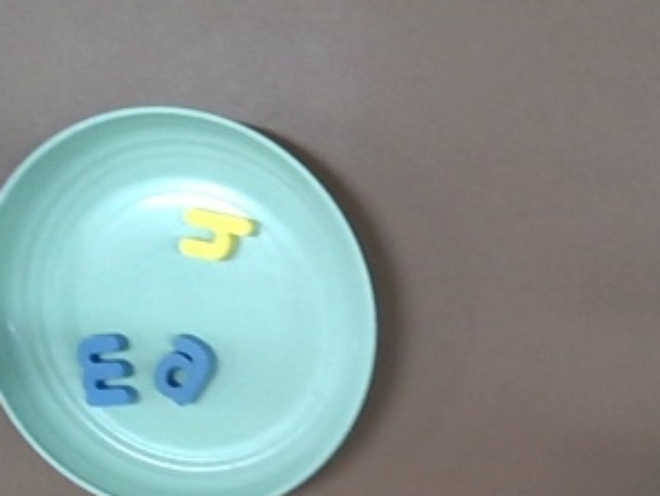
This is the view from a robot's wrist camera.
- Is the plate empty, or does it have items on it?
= It has items on it
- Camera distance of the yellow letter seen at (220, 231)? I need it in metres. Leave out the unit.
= 0.429
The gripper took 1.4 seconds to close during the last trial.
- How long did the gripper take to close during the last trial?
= 1.4 seconds
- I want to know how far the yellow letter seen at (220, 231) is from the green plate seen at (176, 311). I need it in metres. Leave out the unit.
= 0.049
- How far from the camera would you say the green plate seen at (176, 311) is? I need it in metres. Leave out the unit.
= 0.445
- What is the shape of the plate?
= Round
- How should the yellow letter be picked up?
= Grip it gently by its opposite edges and lift it straight up.
